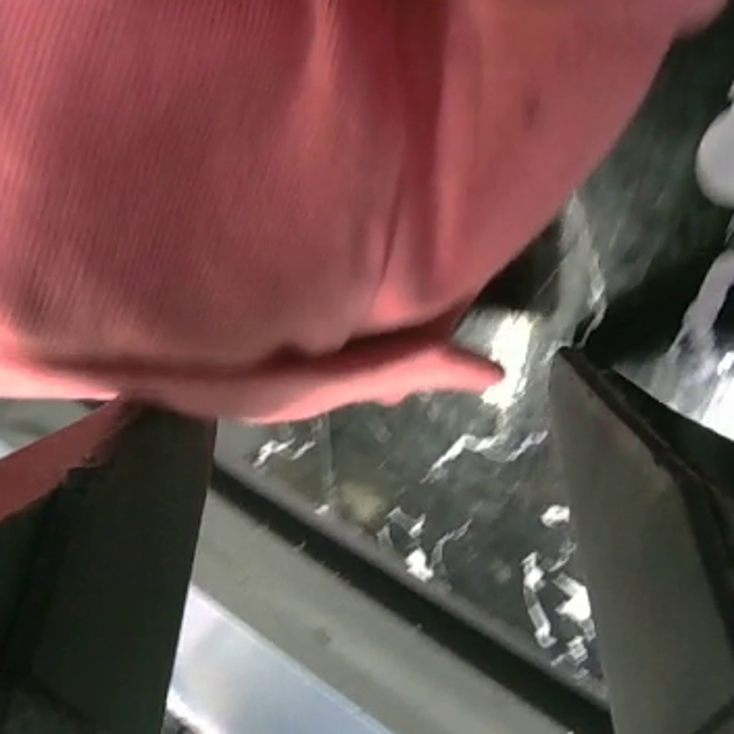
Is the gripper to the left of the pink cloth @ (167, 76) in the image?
no
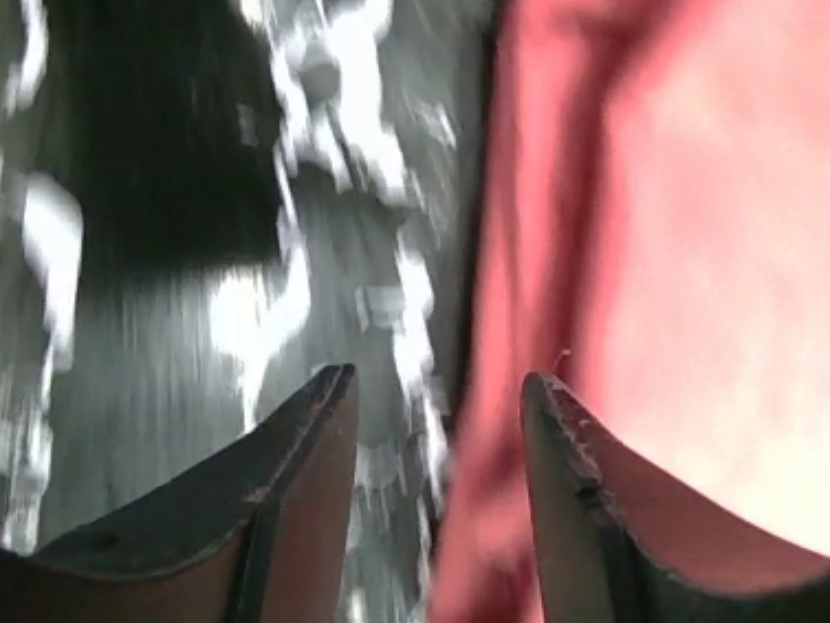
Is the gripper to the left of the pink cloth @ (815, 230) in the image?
yes
